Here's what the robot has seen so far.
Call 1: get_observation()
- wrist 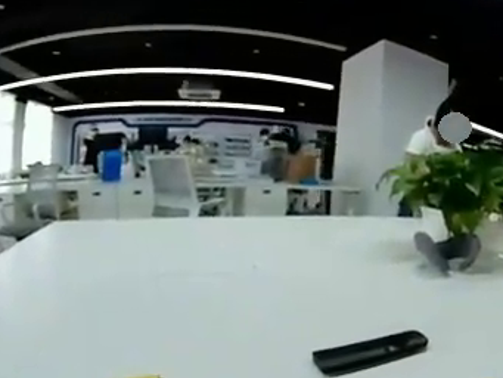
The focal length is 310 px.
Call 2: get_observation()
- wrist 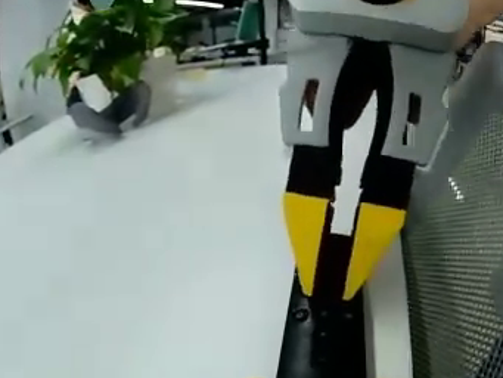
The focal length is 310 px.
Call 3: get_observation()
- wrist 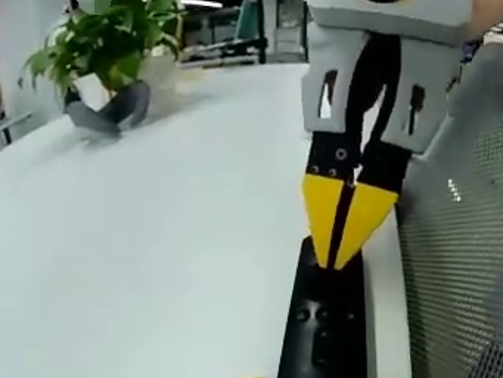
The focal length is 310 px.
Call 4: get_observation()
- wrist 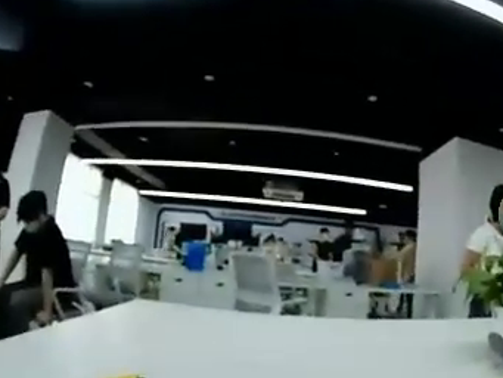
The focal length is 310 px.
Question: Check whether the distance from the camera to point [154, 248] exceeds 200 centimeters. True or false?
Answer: True.

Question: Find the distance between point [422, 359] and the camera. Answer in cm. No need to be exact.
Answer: 57 centimeters.

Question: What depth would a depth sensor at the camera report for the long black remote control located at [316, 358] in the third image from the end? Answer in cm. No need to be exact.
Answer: 11 centimeters.

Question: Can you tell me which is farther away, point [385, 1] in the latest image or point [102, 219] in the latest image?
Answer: Point [102, 219] in the latest image.

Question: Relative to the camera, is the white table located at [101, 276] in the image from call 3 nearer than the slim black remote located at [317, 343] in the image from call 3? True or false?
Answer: False.

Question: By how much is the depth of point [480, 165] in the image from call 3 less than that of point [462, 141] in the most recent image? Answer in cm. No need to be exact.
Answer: 274 centimeters.

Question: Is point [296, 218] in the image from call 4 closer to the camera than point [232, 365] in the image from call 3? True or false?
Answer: False.

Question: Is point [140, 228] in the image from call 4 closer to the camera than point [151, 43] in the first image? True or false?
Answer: False.

